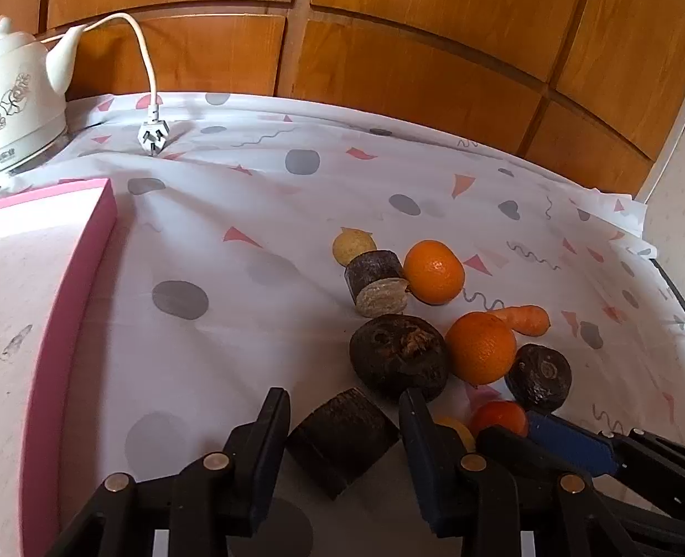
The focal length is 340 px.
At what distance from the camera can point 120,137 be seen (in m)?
0.302

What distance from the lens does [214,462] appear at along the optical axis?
0.071m

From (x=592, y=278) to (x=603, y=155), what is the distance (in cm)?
36.4

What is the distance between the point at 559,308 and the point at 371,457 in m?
0.225

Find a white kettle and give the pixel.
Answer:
(6, 98)

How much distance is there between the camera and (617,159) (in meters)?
0.475

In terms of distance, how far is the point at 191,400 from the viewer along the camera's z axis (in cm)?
12.3

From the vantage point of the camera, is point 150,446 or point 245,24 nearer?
point 150,446

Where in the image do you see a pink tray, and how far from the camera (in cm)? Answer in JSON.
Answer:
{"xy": [86, 276], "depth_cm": 14.1}

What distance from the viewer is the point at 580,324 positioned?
23.1 cm

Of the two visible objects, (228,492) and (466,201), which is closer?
(228,492)

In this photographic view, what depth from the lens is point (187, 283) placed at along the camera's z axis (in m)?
0.168

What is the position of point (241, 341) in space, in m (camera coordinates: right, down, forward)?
(-0.047, 0.029, 0.151)

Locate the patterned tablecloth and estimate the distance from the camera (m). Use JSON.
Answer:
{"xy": [247, 209], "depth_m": 0.232}

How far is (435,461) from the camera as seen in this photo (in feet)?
0.244

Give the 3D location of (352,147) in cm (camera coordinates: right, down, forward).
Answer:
(1.1, -14.8, 36.5)

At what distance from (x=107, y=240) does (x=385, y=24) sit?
39.7 cm

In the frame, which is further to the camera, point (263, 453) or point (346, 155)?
point (346, 155)

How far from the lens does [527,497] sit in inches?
2.35

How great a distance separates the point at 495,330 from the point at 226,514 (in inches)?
5.64
